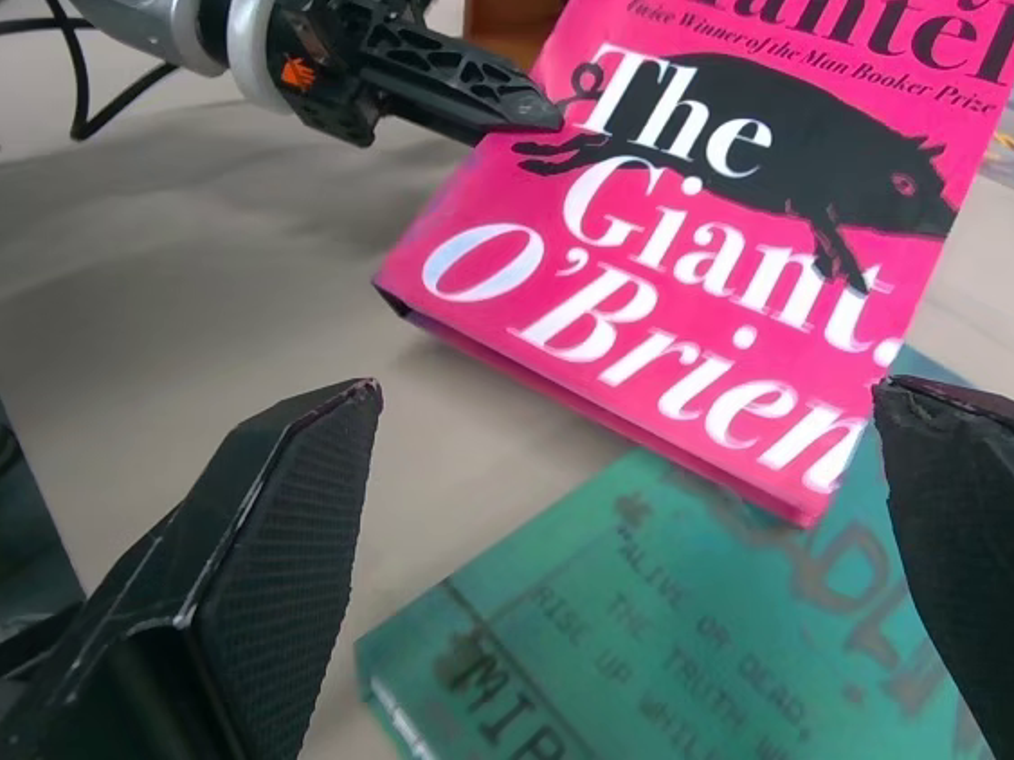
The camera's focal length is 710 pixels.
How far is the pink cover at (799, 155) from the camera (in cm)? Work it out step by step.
Actual size ≈ 15.4 cm
Edges: (554, 33), (948, 230)
Apparent size = √((948 - 554)² + (230 - 33)²) = 441 px
Distance = focal length × actual size / apparent size = 710 × 15.4 / 441 = 24.8 cm
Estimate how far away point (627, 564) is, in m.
0.206
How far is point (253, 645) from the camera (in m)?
0.063
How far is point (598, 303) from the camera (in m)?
0.221
